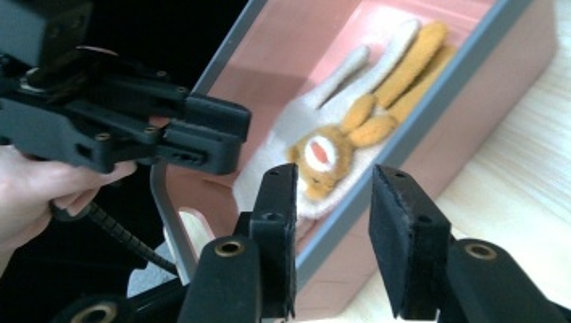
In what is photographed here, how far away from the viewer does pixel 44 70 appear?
186mm

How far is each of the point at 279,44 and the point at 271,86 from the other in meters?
0.039

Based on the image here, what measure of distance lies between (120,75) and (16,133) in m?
0.066

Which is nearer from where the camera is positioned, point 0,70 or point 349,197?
point 349,197

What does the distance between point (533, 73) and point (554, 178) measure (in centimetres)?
6.0

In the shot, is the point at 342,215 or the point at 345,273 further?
the point at 345,273

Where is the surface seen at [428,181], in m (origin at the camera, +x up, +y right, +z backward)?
(-0.011, 0.080, -0.193)

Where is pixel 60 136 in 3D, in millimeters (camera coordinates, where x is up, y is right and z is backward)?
(12, -111, -177)

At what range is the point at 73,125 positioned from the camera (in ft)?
0.564

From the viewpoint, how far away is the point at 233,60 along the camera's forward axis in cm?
29.6

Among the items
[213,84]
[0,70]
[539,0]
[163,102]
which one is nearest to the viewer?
[539,0]

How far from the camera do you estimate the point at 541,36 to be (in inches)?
6.84

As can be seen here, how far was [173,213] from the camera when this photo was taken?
279 mm

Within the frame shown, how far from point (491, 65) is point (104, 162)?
0.191 metres

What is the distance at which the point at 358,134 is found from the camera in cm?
22.5

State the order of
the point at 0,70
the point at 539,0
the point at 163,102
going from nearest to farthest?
the point at 539,0 → the point at 0,70 → the point at 163,102

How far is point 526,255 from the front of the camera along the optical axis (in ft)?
0.584

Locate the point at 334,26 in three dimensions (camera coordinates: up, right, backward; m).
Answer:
(0.123, 0.046, -0.321)

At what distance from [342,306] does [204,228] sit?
0.139m

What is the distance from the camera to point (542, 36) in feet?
0.573

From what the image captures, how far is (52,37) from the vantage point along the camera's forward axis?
17.7cm

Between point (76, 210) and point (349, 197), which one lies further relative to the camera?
point (76, 210)

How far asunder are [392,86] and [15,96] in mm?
211
